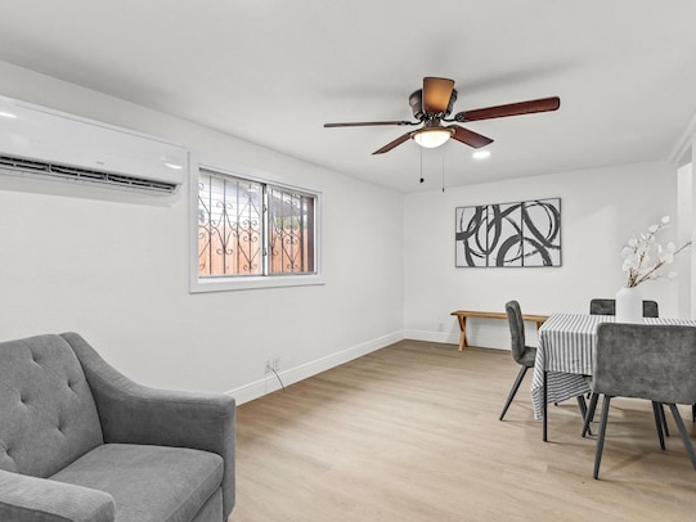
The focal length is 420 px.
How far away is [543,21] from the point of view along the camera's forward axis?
1.99 m

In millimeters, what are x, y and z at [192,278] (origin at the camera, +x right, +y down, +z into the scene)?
(-1212, 135, 3229)

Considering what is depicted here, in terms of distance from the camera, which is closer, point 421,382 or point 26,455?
point 26,455

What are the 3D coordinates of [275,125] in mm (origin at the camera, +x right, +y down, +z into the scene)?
(-574, -1073, 3330)

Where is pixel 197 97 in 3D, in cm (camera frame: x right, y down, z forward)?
(-100, -108, 276)

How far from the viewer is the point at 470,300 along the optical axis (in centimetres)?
614

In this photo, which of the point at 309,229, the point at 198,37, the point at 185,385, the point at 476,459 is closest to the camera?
the point at 198,37

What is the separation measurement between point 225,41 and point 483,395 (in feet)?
11.5

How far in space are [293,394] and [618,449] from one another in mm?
2517

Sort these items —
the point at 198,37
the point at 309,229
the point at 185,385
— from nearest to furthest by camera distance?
1. the point at 198,37
2. the point at 185,385
3. the point at 309,229

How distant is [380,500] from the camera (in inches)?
86.9

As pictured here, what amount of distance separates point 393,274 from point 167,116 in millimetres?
4067

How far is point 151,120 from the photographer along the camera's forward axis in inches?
116

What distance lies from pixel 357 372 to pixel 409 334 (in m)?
2.02

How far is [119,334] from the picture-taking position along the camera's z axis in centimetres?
272

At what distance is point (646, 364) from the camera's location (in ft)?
7.91

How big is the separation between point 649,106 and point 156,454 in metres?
3.77

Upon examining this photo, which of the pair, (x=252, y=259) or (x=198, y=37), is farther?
(x=252, y=259)

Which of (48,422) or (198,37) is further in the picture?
(198,37)

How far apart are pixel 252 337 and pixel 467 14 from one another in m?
2.95

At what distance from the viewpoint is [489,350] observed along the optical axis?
19.1ft

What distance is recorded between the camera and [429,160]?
4.59m

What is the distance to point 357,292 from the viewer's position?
215 inches
